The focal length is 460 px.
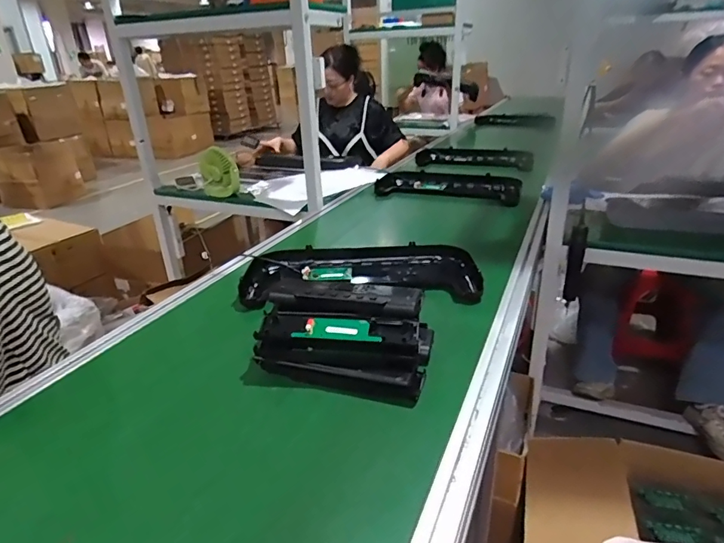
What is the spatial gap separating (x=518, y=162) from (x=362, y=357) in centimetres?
162.2

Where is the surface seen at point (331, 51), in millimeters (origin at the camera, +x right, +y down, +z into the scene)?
(-139, -997, 2090)

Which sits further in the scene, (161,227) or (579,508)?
(161,227)

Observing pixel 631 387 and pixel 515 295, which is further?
pixel 631 387

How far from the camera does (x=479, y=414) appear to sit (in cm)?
64.3

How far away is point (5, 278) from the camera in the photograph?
2.695ft

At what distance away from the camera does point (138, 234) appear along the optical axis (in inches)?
101.76

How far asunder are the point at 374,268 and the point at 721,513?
109.1cm

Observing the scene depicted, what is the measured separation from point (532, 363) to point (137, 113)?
1.648 metres

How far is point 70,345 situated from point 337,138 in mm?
1391

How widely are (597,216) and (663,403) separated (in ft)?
2.501

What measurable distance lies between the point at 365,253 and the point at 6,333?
0.711 m

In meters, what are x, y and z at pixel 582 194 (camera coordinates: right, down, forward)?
(0.682, -0.239, 1.427)

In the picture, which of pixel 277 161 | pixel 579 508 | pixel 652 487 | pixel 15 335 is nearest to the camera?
pixel 15 335

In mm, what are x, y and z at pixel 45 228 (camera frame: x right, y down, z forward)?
(-1566, -211, 2282)

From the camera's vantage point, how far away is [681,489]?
1.226 meters

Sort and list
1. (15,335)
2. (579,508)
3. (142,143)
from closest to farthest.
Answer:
(15,335) → (579,508) → (142,143)

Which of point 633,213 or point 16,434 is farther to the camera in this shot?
point 633,213

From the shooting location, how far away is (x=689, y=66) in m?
1.558

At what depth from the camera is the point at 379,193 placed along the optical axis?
161.6cm

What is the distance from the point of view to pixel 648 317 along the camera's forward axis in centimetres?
222.9

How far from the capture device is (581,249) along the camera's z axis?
117.9 centimetres

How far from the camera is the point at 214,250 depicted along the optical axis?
2373 millimetres
